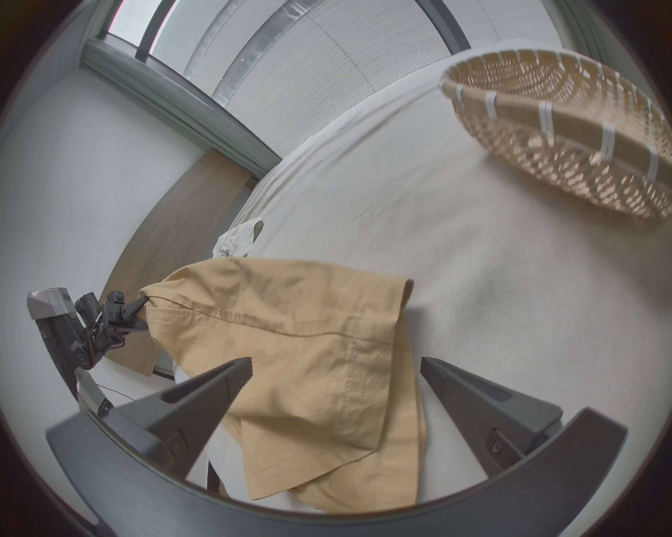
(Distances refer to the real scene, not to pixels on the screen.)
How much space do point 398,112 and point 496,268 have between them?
0.436m

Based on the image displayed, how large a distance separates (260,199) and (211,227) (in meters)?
0.466

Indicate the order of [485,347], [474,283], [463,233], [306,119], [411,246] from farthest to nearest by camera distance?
[306,119], [411,246], [463,233], [474,283], [485,347]

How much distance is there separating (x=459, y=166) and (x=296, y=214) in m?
0.317

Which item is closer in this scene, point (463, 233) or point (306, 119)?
point (463, 233)

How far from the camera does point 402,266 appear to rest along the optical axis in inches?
5.98

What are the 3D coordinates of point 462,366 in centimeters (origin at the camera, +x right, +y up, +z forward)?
(7.6, -5.8, 8.7)

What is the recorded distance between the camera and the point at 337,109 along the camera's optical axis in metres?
0.901

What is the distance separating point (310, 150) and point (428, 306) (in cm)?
79.7

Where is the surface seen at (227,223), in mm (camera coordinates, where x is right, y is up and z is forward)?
(-741, 313, 1116)

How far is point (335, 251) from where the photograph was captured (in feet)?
0.750

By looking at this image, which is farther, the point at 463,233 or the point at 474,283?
the point at 463,233

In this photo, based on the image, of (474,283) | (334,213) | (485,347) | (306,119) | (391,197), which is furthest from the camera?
(306,119)

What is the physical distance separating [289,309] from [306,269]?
40 millimetres

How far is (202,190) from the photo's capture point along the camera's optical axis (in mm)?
976

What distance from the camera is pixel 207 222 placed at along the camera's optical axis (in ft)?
3.208

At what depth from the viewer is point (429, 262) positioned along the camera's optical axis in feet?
0.442

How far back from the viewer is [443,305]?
0.370 feet

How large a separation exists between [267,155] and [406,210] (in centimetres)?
137.0

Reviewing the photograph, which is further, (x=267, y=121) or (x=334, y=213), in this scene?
(x=267, y=121)

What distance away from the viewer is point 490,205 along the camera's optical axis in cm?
11.4

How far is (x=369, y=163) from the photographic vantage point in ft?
0.930

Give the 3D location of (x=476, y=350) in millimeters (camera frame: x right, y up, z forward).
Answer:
(84, -48, 85)
